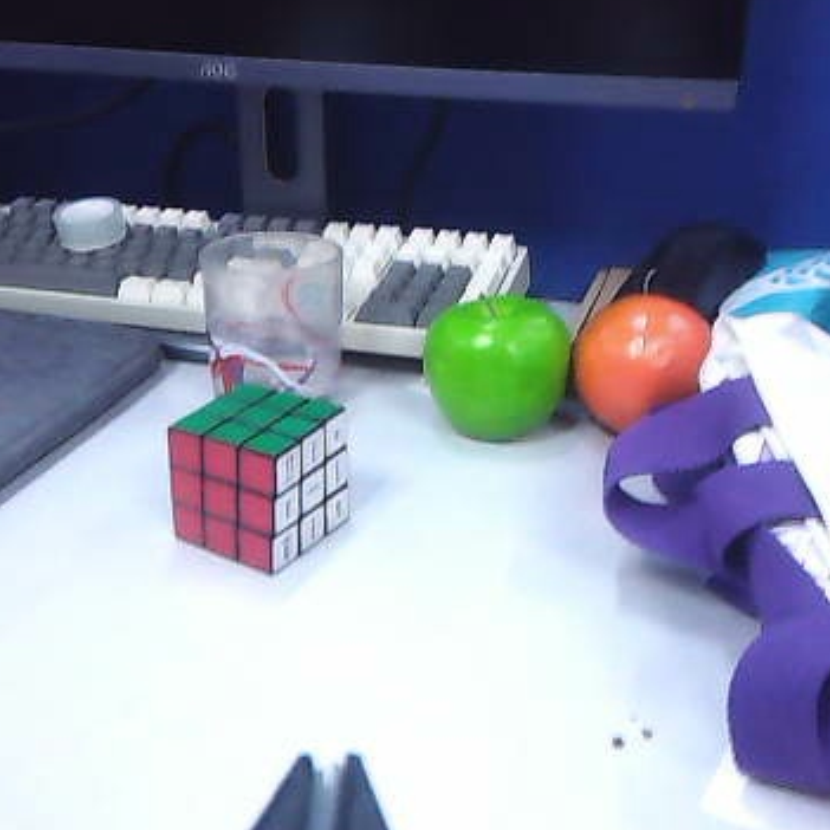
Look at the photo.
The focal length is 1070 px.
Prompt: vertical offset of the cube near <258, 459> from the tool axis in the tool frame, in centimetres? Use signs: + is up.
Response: -18.3

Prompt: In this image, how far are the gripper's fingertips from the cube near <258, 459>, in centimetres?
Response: 34.7

